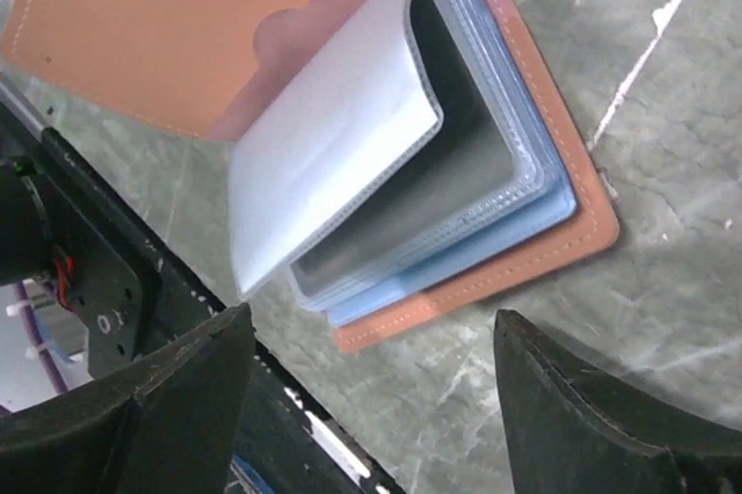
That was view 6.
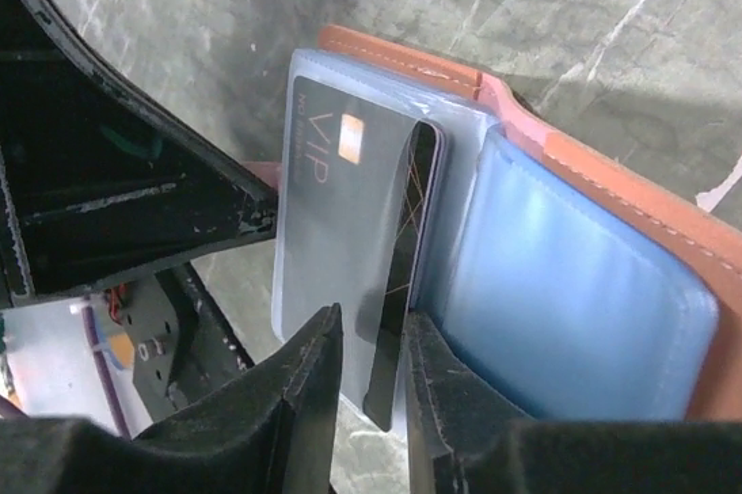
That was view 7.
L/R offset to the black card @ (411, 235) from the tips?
Right by 1.0cm.
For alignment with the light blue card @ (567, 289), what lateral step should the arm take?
Right by 3.8cm.
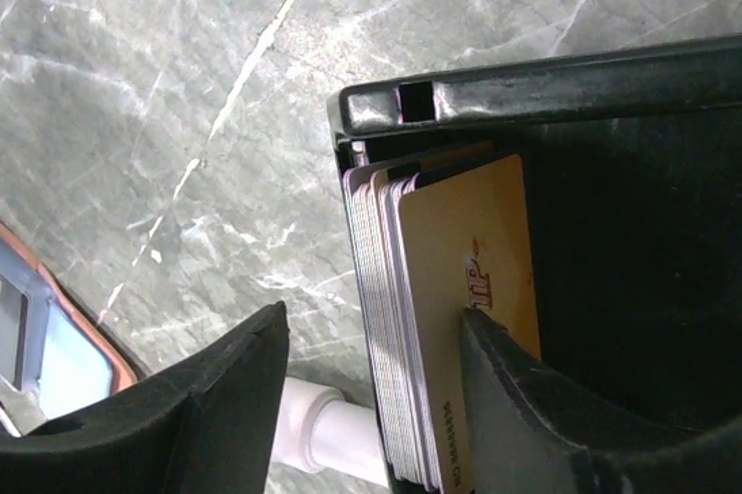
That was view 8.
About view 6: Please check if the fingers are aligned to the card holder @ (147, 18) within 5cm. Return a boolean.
False
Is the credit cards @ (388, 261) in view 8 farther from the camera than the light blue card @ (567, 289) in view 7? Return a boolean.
True
